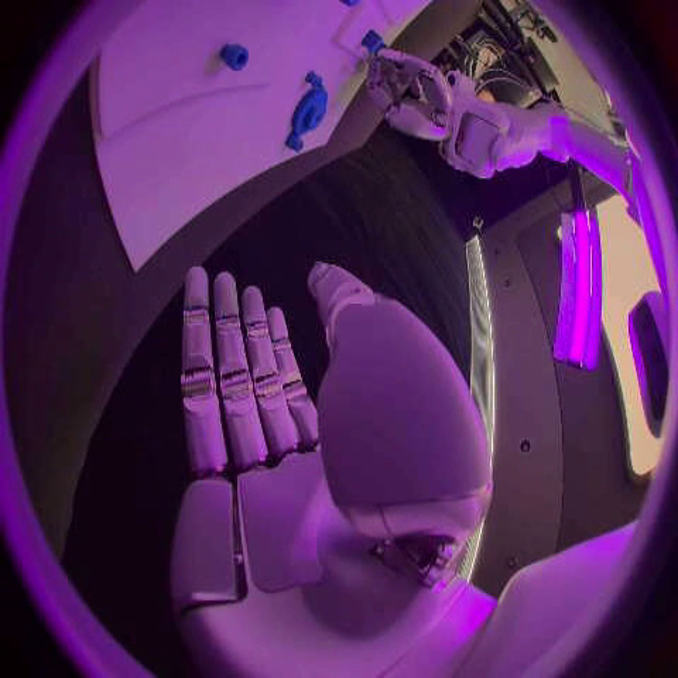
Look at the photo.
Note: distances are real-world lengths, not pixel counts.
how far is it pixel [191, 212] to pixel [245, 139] about 8.2 centimeters
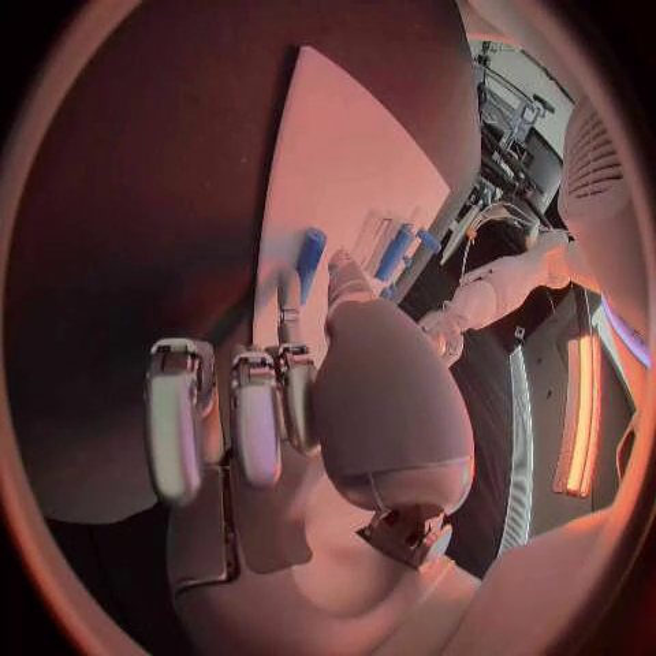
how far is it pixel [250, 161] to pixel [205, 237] about 3.6 centimeters
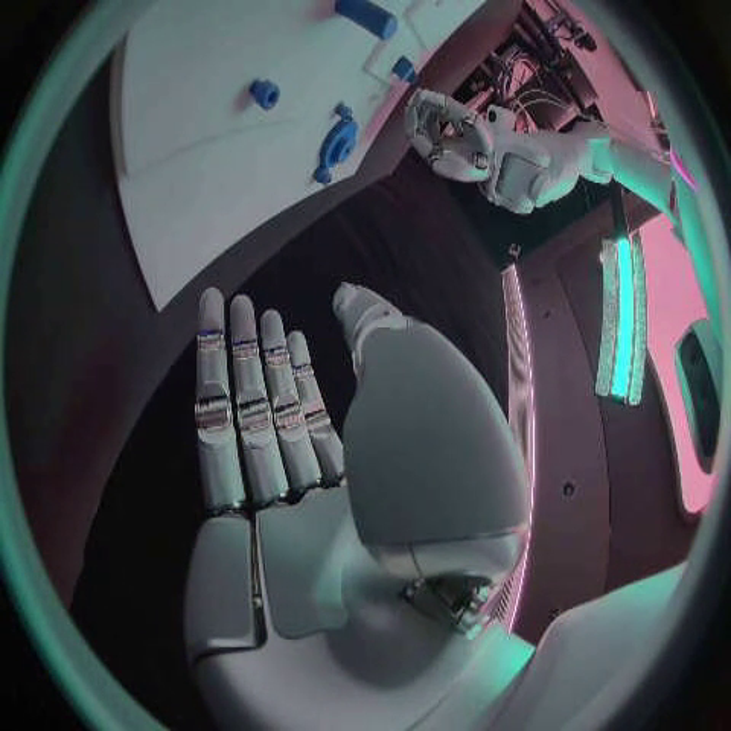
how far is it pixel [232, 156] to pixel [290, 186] about 11.3 centimeters
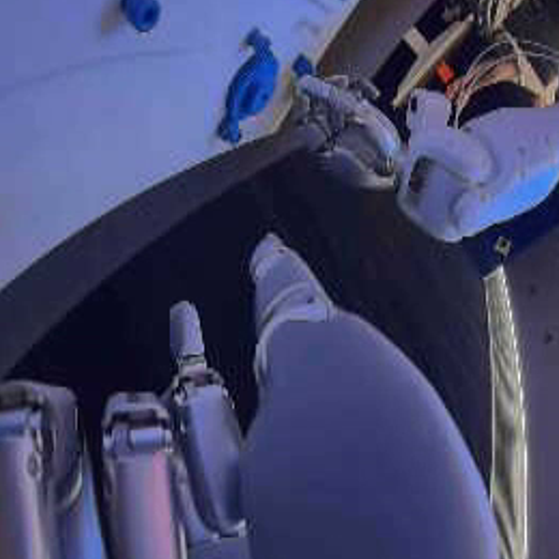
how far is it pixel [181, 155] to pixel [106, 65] about 13.4 centimeters
